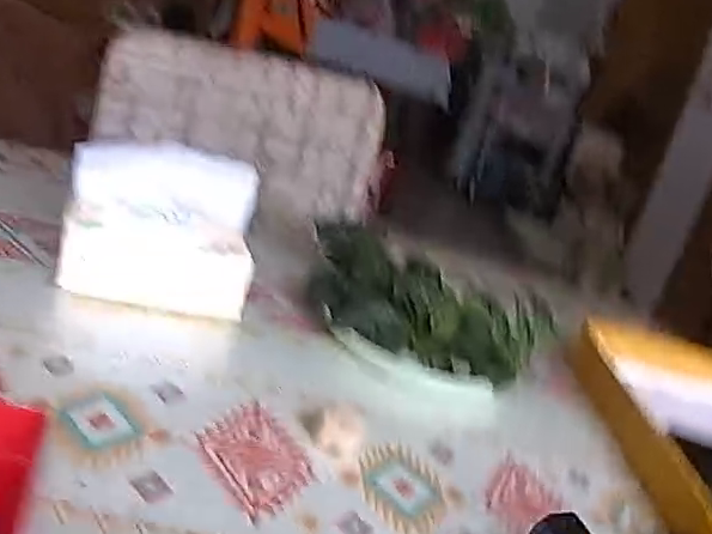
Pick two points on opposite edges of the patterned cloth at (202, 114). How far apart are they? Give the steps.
Physical span ≈ 41.6 cm
Endpoints: (101, 86), (378, 163)
Span in the image = sqrt((378 - 101)^2 + (163 - 86)^2) = 288 px
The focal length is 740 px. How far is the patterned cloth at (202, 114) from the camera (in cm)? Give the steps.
Distance = focal length * physical span / span in the image = 740 * 41.6 / 288 = 106.9 cm
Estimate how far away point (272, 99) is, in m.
1.013
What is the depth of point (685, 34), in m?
3.009
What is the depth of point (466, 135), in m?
3.986
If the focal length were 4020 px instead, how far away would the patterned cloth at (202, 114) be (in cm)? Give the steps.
Distance = focal length * physical span / span in the image = 4020 * 41.6 / 288 = 580.7 cm
